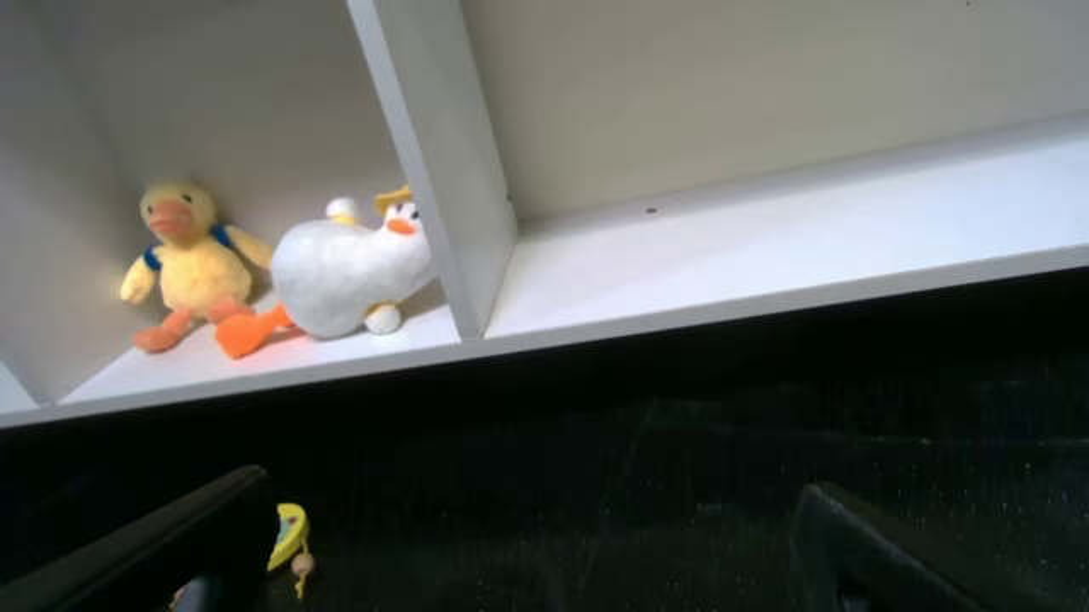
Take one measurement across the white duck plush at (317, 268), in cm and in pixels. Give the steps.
Physical size ≈ 7.5 cm
Endpoints: (309, 221), (330, 334)
Size in pixels = sqrt((330 - 309)^2 + (334 - 221)^2) = 115 px
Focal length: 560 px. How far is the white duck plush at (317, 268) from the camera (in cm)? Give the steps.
Depth = focal length * physical size / size in pixels = 560 * 7.5 / 115 = 36.5 cm
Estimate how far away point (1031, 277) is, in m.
0.347
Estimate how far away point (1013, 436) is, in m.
0.283
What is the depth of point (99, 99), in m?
0.421
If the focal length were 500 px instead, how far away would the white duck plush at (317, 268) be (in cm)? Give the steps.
Depth = focal length * physical size / size in pixels = 500 * 7.5 / 115 = 32.6 cm
